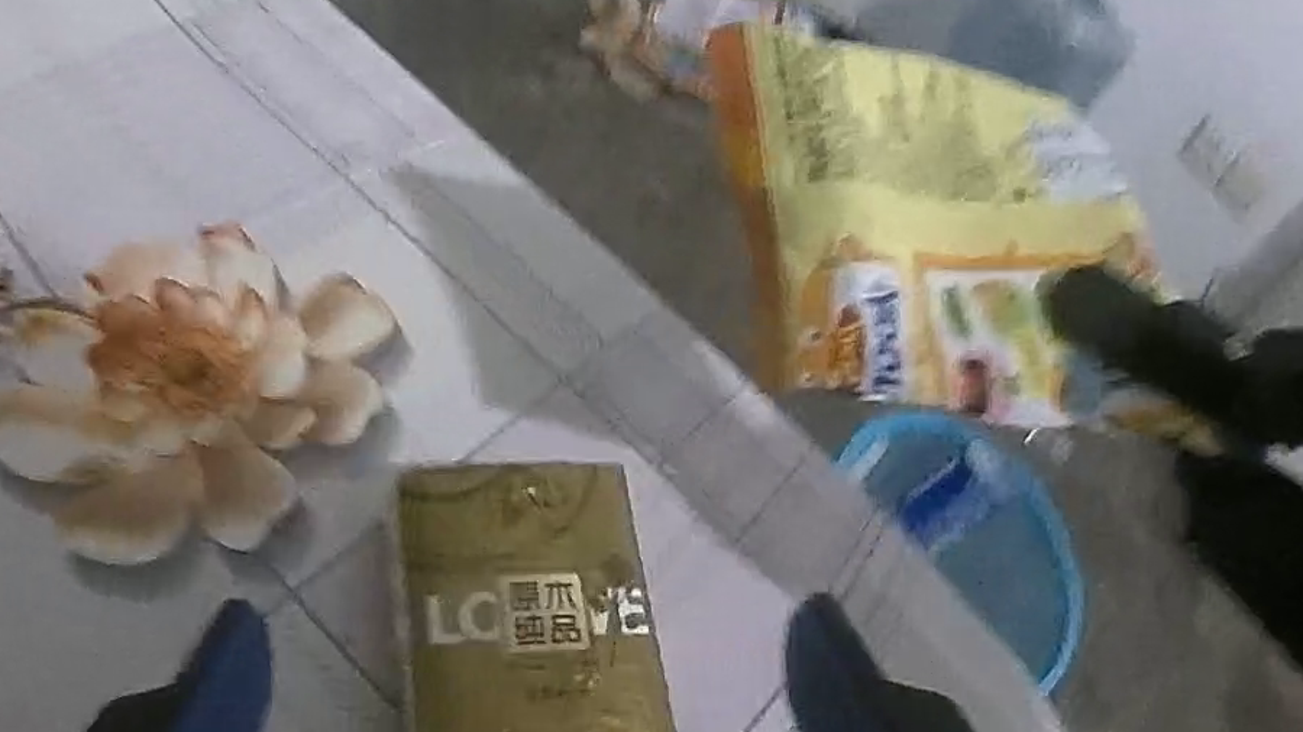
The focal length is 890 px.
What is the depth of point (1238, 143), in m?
1.11
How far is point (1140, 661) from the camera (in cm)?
87.2
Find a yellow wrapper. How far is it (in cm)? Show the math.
Position in the image: (523, 589)
Endpoints: (403, 640), (652, 611)
Apparent size = √((652 - 403)² + (640 - 611)²) = 251 px
Actual size ≈ 5.2 cm
Distance from the camera = focal length × actual size / apparent size = 890 × 5.2 / 251 = 18.4 cm
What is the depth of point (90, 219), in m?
0.23
